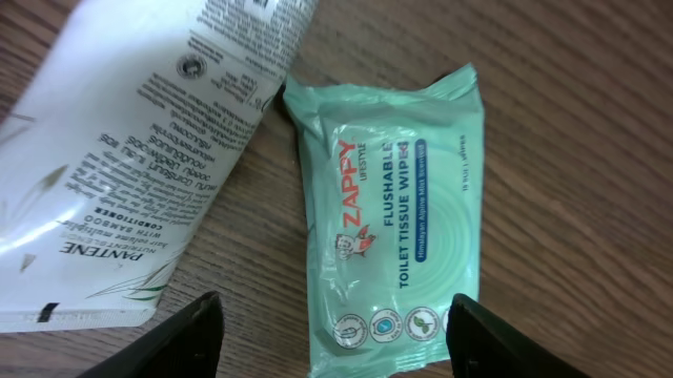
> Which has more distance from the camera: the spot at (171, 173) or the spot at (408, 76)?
The spot at (408, 76).
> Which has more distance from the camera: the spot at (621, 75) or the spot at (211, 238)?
The spot at (621, 75).
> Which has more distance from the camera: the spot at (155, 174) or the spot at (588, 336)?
The spot at (588, 336).
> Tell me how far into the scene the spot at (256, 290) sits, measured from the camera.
153 mm.
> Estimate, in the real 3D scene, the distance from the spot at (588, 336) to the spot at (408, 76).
204 mm.
